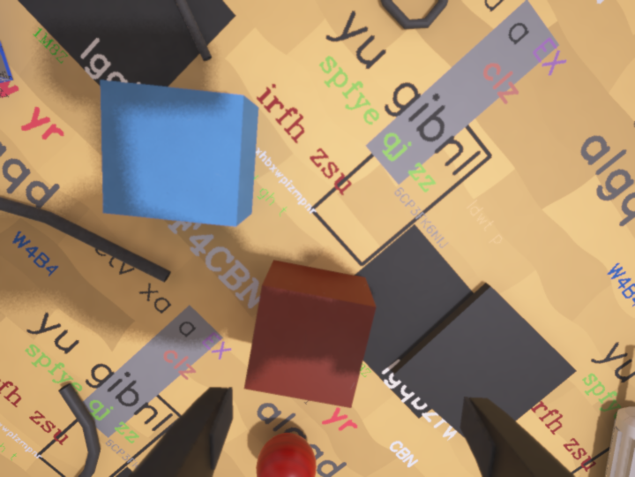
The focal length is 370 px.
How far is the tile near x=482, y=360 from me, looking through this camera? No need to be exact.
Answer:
I'd estimate 21 centimeters.
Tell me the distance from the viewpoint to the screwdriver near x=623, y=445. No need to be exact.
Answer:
Close to 21 centimeters.
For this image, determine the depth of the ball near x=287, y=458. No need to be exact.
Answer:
20 centimeters or so.
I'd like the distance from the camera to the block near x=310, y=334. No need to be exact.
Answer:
17 centimeters from the camera.
